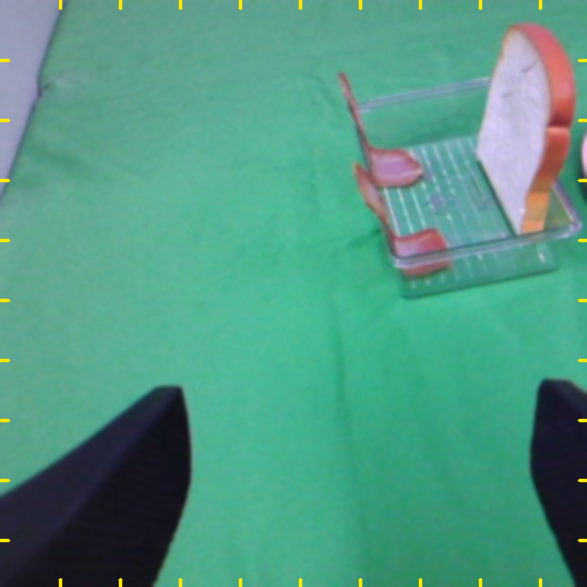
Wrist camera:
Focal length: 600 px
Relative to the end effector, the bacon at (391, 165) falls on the right.
